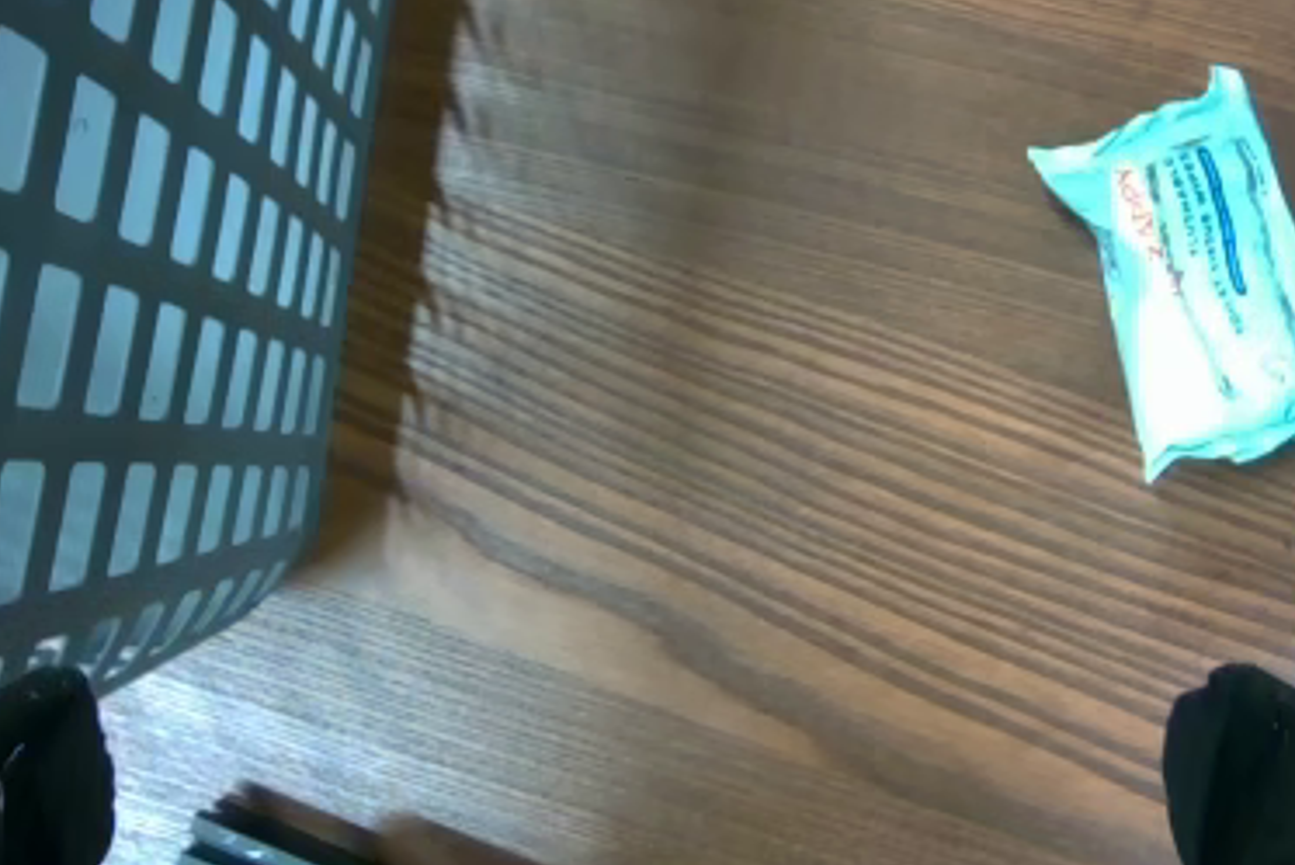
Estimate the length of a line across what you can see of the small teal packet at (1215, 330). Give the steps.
True span ≈ 11.5 cm
Opposite edges: (1138, 118), (1260, 454)
Span in the image = sqrt((1260 - 1138)^2 + (454 - 118)^2) = 357 px
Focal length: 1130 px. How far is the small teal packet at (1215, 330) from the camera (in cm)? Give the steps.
Distance = focal length * true span / span in the image = 1130 * 11.5 / 357 = 36.4 cm
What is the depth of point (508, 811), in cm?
39.4
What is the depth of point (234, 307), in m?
0.295
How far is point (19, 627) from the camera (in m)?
0.213
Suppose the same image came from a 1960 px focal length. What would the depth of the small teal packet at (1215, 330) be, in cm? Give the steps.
Distance = focal length * true span / span in the image = 1960 * 11.5 / 357 = 63.1 cm
